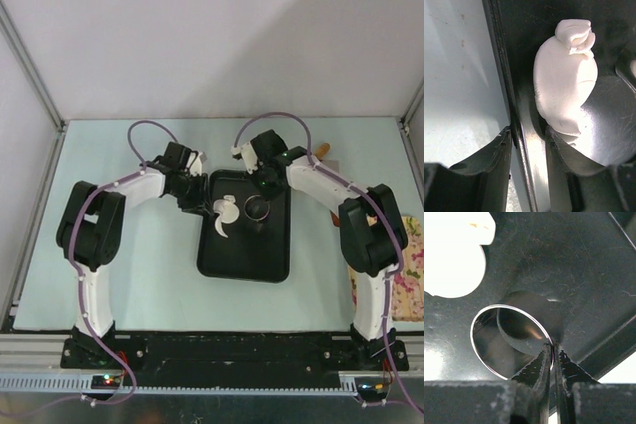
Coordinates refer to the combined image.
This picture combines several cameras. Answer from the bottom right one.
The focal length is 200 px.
In the photo, the round steel cup seen at (510, 339) is found to the left of the gripper.
In this image, the depth of the round steel cup seen at (510, 339) is roughly 7.2 inches.
